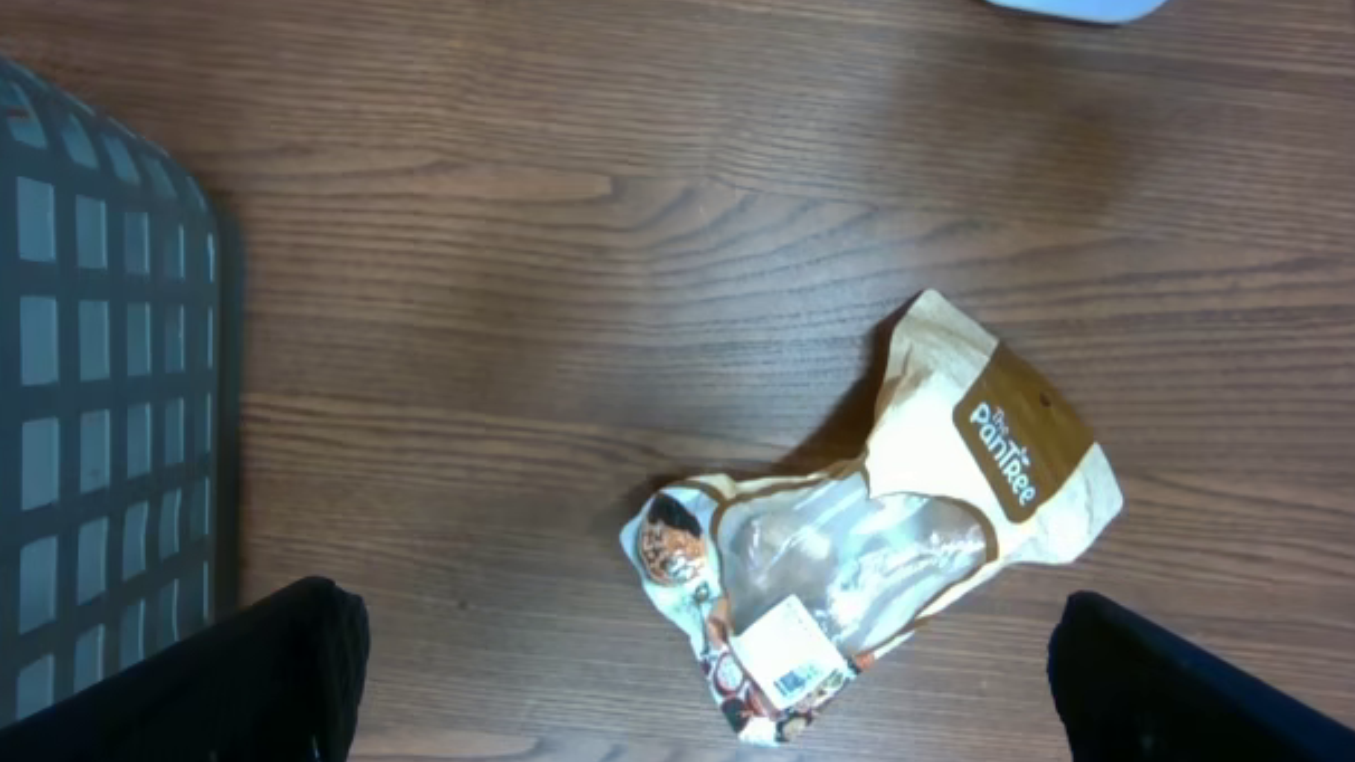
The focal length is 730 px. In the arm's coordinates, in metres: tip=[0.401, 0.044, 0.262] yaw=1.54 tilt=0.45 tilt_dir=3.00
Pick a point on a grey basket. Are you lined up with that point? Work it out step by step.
Grey basket: at (110, 394)
Spot straight below the gripper: (670, 428)
Error right in the picture ≈ -0.189 m
Error up in the picture ≈ 0.019 m
Picture right, in the arm's axes = (cos(yaw), sin(yaw)) = (cos(1.54), sin(1.54)) = (0.031, 1.000)
Picture up, in the arm's axes = (-sin(yaw), cos(yaw)) = (-1.000, 0.031)
Move = error right × picture right + error up × picture up = -0.189 × (0.031, 1.000) + 0.019 × (-1.000, 0.031) = (-0.025, -0.188) m
Target = tip + move = (0.401, 0.044) + (-0.025, -0.188) = (0.376, -0.144) m
Length of the move = √((-0.025)² + (-0.188)²) = 0.190 m
Lined up (within 0.02 m)? 0.190 ≥ 0.02, so no
